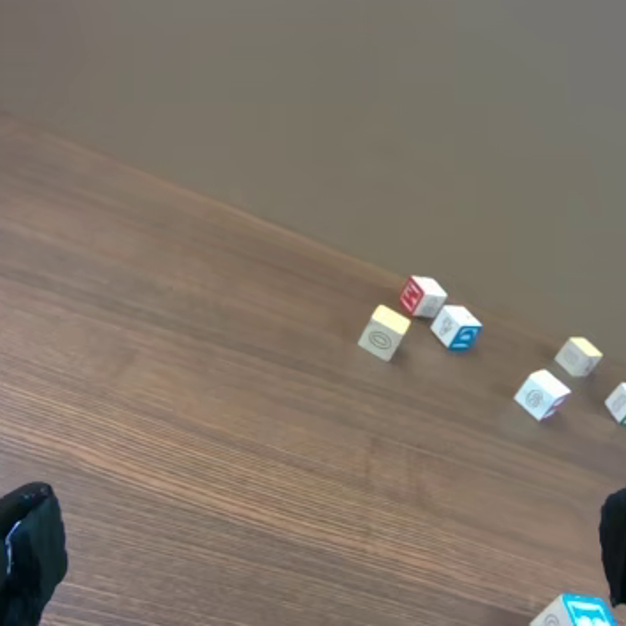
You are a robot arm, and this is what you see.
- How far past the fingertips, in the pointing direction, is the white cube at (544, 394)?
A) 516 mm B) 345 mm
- B) 345 mm
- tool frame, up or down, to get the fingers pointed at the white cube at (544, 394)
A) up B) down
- B) down
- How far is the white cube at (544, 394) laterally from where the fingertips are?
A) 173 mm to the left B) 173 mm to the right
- B) 173 mm to the right
